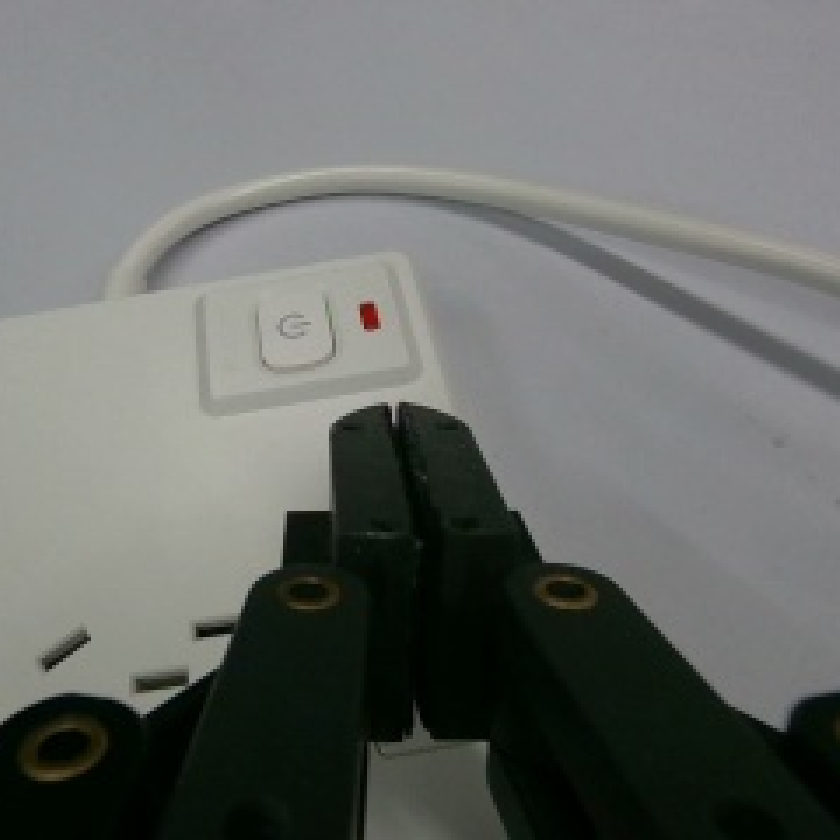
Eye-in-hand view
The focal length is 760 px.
Can I get the width of the white push switch?
About 1.3 centimeters.
Give the 3D distance separating the white push switch seen at column 292, row 330 and the red indicator seen at column 372, row 316.
Straight line: 1.5 centimeters.
What's the camera depth reading for the red indicator?
The red indicator sits about 13.7 centimeters away.
depth from camera for the strip
About 12.3 centimeters.
